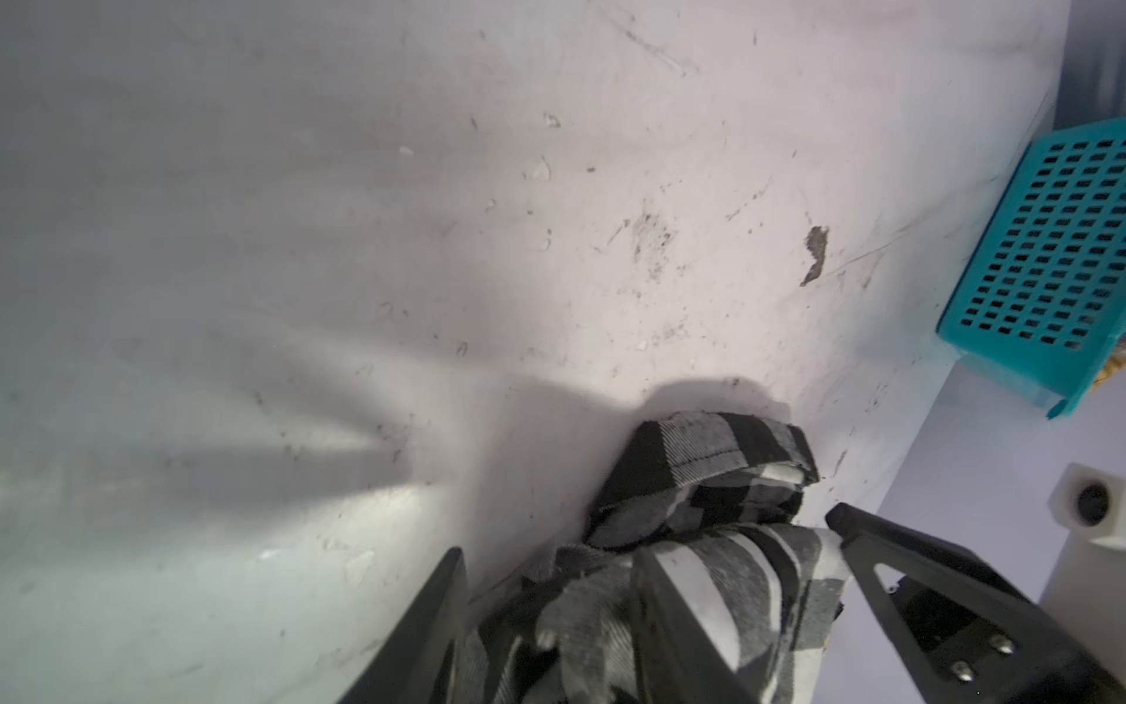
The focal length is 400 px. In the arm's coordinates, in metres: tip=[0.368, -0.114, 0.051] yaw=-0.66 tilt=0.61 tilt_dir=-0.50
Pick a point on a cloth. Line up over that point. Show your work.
Cloth: at (709, 477)
Where the gripper would land: (487, 488)
Offset right in the image ≈ 0.084 m
Offset up in the image ≈ -0.021 m (as if seen from straight overhead; perspective puts the point's pixel above the landing spot)
Image right, in the arm's axes = (cos(yaw), sin(yaw)) = (cos(-0.66), sin(-0.66)) = (0.790, -0.613)
Image up, in the arm's axes = (-sin(yaw), cos(yaw)) = (0.613, 0.790)
Move = offset right × image right + offset up × image up = 0.084 × (0.790, -0.613) + (-0.021) × (0.613, 0.790) = (0.053, -0.068) m
Goal = tip + move = (0.368, -0.114) + (0.053, -0.068) = (0.421, -0.182) m
Distance to move = √(0.053² + (-0.068)²) = 0.086 m
Already lined up (within 0.02 m)? 0.086 ≥ 0.02, so no
